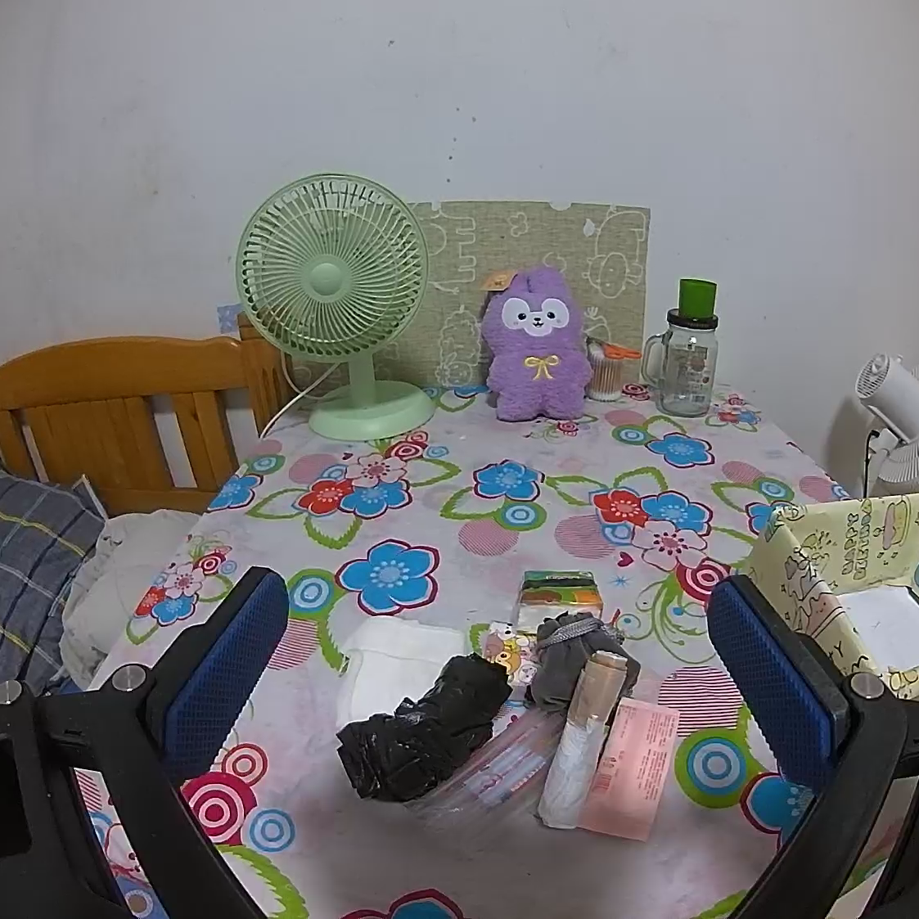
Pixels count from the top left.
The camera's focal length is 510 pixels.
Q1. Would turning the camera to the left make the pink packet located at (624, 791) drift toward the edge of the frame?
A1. Yes.

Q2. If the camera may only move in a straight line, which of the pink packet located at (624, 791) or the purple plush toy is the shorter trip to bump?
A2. The pink packet.

